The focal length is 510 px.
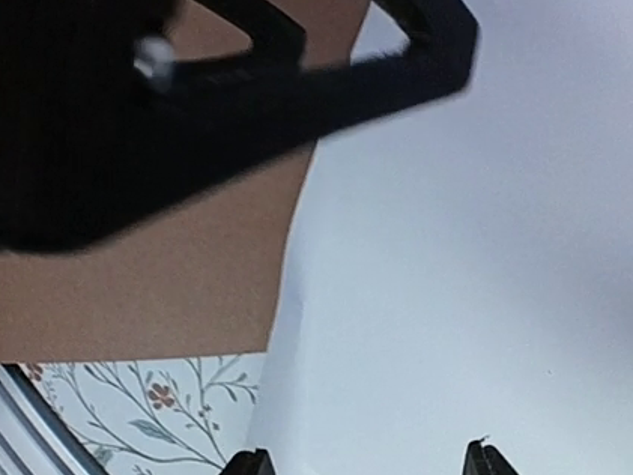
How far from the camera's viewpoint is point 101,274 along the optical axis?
0.284m

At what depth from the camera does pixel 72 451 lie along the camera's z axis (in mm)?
278

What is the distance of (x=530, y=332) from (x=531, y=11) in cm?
18.5

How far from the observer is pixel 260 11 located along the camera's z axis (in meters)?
0.140

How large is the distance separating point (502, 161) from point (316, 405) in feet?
0.529

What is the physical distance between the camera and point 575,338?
0.242 m

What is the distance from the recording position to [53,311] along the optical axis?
28.6 centimetres

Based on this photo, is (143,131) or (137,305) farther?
(137,305)

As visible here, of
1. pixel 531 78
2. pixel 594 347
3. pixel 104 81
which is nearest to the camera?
pixel 104 81

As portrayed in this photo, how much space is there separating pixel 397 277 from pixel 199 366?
0.386ft

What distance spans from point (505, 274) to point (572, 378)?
0.067 metres

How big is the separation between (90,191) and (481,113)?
24.8cm

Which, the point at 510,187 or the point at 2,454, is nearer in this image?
the point at 510,187

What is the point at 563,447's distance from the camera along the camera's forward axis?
23.6 centimetres

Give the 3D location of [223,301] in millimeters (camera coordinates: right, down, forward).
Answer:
(-50, 34, 272)

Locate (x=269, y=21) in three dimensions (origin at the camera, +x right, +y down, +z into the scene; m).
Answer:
(-0.015, -0.063, 0.142)

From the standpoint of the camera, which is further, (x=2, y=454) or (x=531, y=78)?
(x=2, y=454)

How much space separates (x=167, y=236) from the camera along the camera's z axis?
28.0 cm

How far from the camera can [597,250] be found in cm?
24.5

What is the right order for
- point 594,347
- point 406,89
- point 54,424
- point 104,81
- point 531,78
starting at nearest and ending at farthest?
point 104,81
point 406,89
point 594,347
point 531,78
point 54,424

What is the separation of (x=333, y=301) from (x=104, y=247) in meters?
0.138

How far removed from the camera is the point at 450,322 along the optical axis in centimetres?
25.2

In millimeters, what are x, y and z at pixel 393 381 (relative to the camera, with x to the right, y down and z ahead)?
(38, 73, 253)
